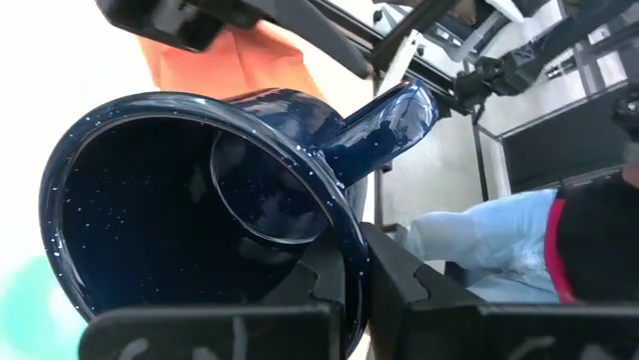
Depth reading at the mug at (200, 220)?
Somewhere near 6.0 in.

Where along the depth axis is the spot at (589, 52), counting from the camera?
Somewhere near 116.0 in.

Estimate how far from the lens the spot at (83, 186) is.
I'd say 4.1 in.

